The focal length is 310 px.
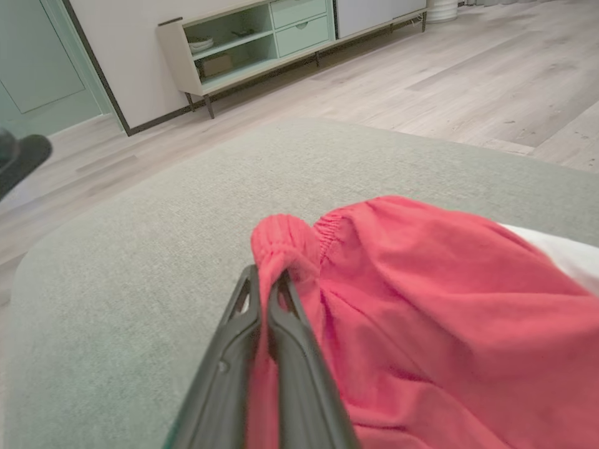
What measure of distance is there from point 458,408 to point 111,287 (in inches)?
9.99

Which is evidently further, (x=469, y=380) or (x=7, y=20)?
(x=7, y=20)

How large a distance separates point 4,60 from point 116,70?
1.010m

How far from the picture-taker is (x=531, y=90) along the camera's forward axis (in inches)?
53.64

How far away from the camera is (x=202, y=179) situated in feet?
1.220

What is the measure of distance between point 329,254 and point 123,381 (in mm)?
148

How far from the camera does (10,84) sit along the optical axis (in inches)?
76.71

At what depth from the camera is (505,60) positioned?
1722 mm

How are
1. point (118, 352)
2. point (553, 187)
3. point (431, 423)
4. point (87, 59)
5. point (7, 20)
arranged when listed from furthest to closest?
1. point (7, 20)
2. point (87, 59)
3. point (553, 187)
4. point (118, 352)
5. point (431, 423)

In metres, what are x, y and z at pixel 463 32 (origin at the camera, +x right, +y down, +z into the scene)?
(1.153, -1.358, 2.387)

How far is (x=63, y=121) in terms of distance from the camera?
222.1 cm

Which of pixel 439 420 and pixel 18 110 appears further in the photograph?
pixel 18 110

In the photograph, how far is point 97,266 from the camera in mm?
271

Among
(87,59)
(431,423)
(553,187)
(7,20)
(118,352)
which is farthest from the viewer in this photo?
(7,20)

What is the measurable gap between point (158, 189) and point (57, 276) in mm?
154

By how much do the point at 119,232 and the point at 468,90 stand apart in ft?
5.264

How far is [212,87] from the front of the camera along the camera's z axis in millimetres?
1793

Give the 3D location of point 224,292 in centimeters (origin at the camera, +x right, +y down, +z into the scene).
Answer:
(-5.2, 4.8, 20.7)

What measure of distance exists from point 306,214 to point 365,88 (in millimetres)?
1692

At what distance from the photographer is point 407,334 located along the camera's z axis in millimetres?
125

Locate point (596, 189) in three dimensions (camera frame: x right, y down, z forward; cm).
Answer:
(22.0, -2.6, 25.0)

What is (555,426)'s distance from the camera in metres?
0.113

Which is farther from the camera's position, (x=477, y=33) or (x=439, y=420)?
(x=477, y=33)
